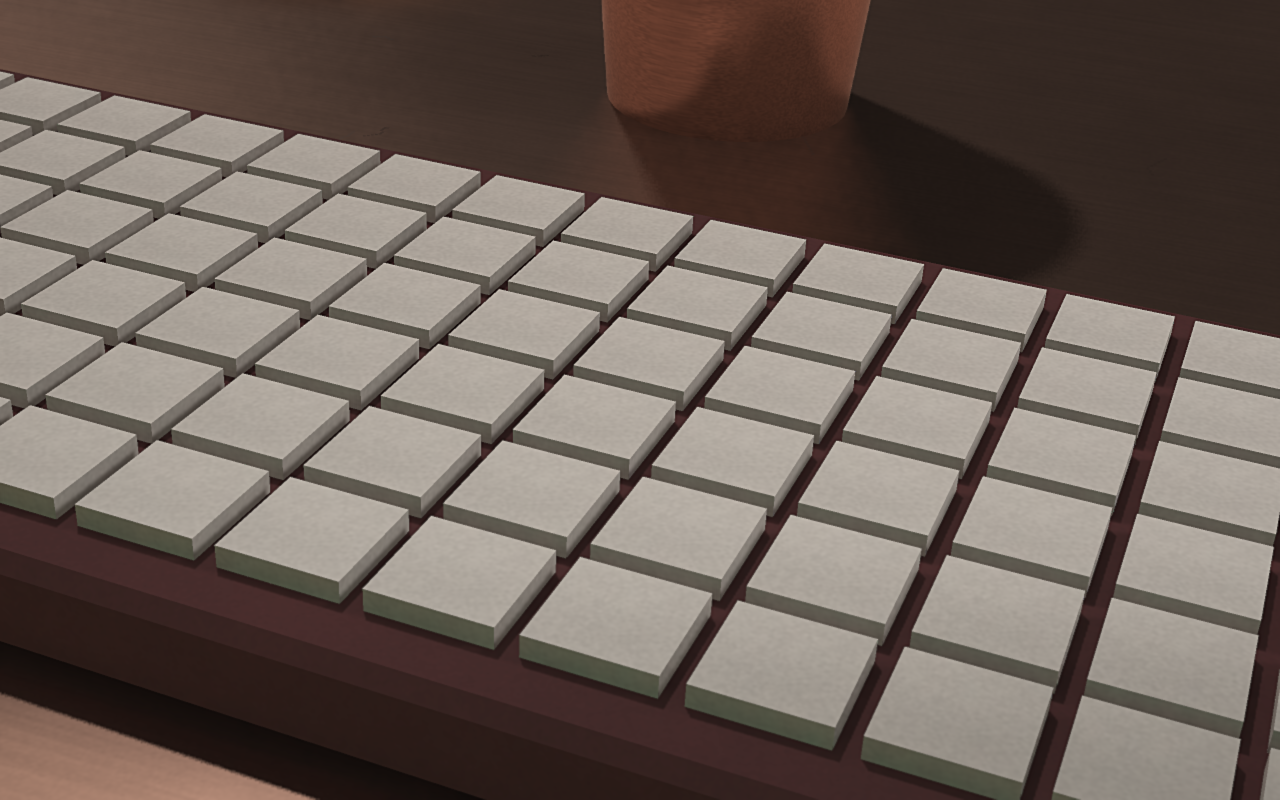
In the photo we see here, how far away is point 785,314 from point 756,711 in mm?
88

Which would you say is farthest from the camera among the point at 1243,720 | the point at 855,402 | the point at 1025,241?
the point at 1025,241

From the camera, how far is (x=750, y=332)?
0.26m

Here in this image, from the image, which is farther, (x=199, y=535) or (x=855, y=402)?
(x=855, y=402)

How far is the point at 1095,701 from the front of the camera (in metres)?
0.19

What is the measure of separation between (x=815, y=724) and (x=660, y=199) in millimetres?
170

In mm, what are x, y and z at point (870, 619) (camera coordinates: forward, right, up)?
(196, 25, -24)

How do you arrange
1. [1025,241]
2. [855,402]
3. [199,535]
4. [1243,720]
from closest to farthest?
1. [1243,720]
2. [199,535]
3. [855,402]
4. [1025,241]

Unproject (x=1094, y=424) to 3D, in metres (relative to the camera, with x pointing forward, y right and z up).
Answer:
(0.238, 0.060, -0.003)

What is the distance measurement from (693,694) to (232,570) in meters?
0.06

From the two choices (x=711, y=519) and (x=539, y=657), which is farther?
(x=711, y=519)

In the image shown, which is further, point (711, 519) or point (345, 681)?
point (711, 519)

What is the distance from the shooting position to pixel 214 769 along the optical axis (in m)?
0.20

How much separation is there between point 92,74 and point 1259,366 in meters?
0.25

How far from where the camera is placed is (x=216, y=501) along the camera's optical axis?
210mm

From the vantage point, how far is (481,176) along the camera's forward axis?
0.30 meters

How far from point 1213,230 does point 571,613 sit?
19.0 centimetres

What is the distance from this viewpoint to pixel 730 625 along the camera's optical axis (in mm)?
194

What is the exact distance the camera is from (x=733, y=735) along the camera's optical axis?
18.3 centimetres

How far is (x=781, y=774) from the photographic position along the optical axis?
0.18 metres

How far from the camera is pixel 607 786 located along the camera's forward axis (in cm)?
18.2

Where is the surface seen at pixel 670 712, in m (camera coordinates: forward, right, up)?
(0.185, 0.003, -0.032)
